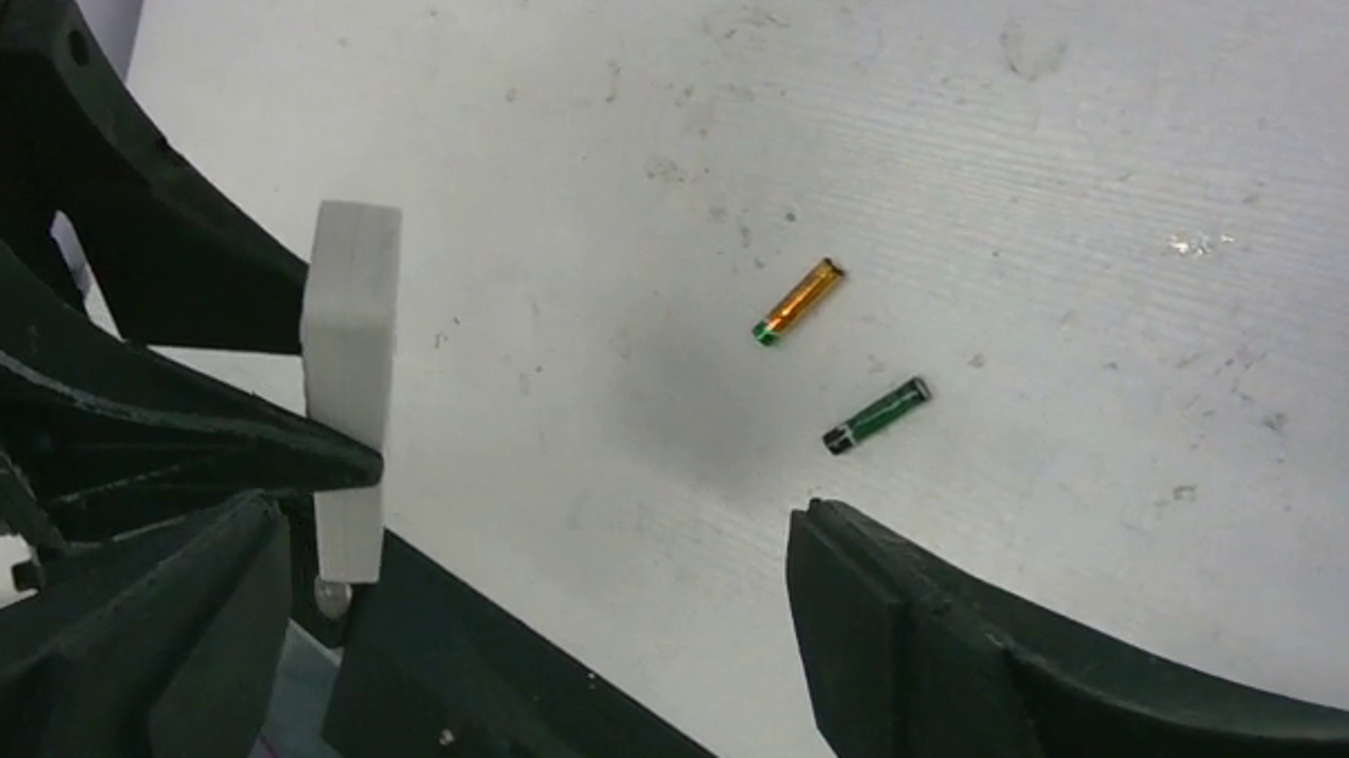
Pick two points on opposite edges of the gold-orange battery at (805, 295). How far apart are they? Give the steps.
Actual span ≈ 4.2 cm
Edges: (759, 342), (834, 266)
Span in the image = √((834 - 759)² + (342 - 266)²) = 107 px
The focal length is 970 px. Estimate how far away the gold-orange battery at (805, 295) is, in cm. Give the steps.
Depth = focal length · actual span / span in the image = 970 · 4.2 / 107 = 38.1 cm
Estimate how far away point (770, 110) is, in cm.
40.2
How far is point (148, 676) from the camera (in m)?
0.097
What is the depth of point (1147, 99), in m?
0.321
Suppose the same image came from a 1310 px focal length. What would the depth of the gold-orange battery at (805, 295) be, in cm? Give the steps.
Depth = focal length · actual span / span in the image = 1310 · 4.2 / 107 = 51.4 cm
